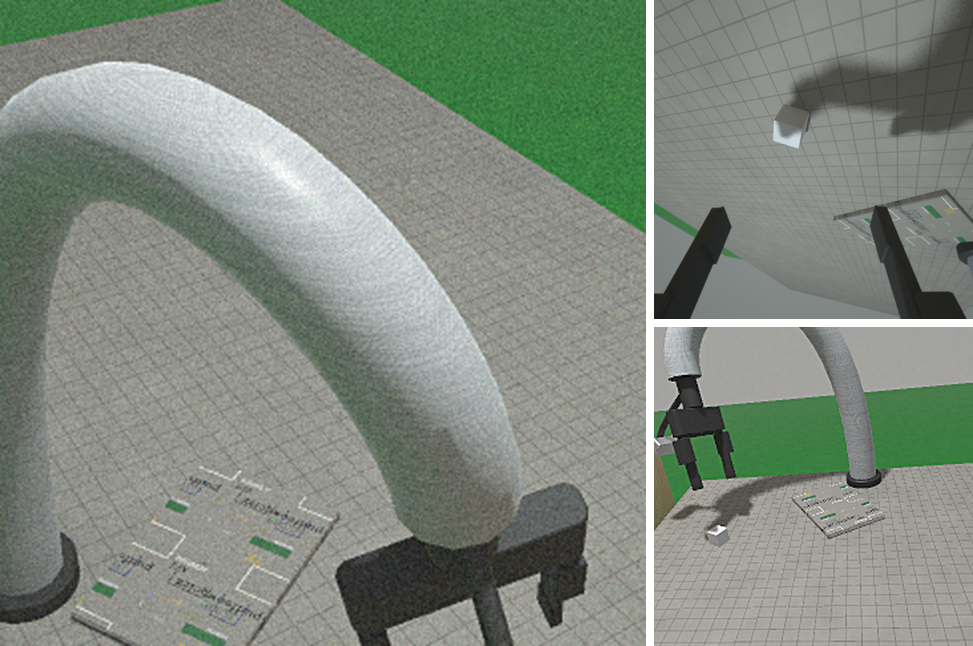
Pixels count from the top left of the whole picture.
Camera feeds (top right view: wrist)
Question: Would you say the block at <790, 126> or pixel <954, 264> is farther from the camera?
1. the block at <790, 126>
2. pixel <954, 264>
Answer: 2

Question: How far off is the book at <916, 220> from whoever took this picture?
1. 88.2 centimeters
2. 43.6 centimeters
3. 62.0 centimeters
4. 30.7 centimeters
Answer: 4

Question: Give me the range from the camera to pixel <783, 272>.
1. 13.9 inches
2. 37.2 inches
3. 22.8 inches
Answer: 2

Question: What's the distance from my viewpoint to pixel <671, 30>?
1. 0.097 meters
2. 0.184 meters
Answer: 2

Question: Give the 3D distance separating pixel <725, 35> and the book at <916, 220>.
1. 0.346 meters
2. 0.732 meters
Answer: 1

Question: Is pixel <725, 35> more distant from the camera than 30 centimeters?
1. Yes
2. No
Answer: 2

